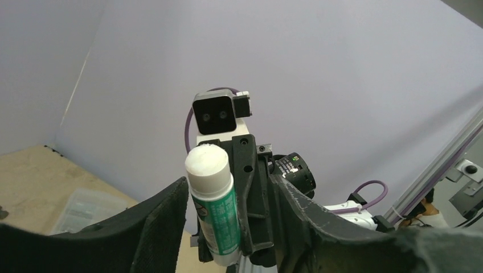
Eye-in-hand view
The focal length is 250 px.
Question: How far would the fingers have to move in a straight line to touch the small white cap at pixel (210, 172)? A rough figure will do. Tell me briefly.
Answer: It's 4 centimetres.

